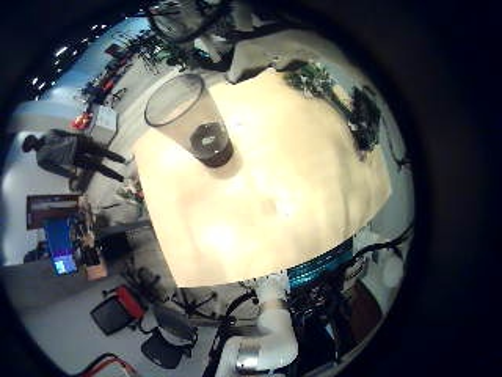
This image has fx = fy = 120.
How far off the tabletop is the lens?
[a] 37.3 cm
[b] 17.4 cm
a
